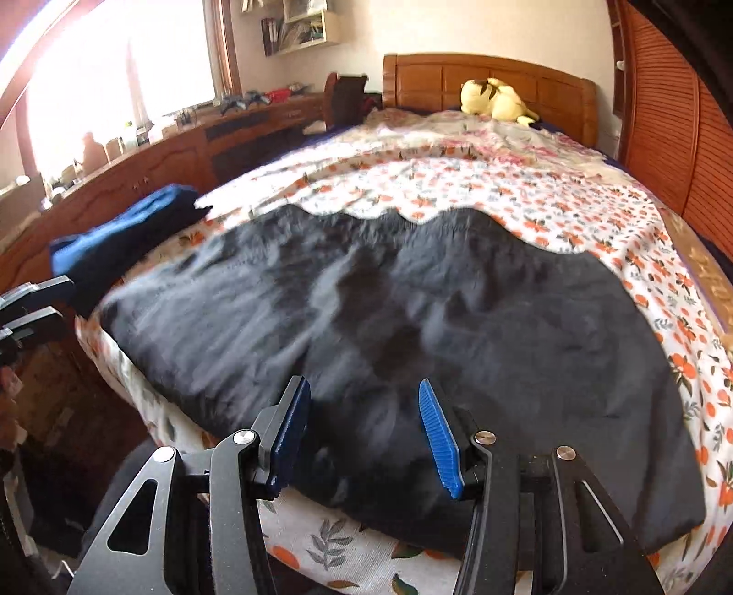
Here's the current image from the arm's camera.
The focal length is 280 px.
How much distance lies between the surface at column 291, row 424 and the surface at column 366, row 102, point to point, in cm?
About 158.5 cm

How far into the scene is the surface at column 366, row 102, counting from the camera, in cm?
About 119.4 cm

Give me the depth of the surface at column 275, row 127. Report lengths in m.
About 1.229 m

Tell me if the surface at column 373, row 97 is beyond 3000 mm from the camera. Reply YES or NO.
NO

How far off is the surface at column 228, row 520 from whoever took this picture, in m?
About 0.042 m

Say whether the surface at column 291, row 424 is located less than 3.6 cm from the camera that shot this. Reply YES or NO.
NO

